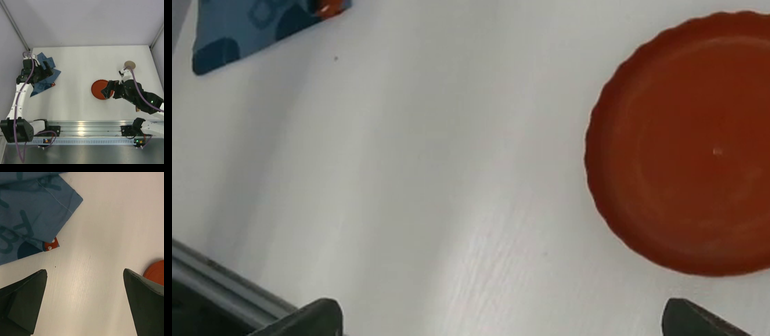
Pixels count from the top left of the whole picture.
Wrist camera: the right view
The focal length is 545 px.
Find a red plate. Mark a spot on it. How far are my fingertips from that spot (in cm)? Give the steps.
Where the fingertips would meet: pixel (500, 305), depth ≈ 14.9 cm
Red plate: pixel (730, 144), depth ≈ 35.2 cm
Forward = object depth - fingertip depth = 35.2 - 14.9 = 20.3 cm
Right of the fingertips ≈ 14.5 cm
Down from the fingertips ≈ -7.7 cm
Distance = √(forward² + right² + down²) = √(20.3² + 14.5² + (-7.7)²) = 26.1 cm
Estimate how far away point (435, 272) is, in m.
0.438
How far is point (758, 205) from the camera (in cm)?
34.0
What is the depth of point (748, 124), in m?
0.349
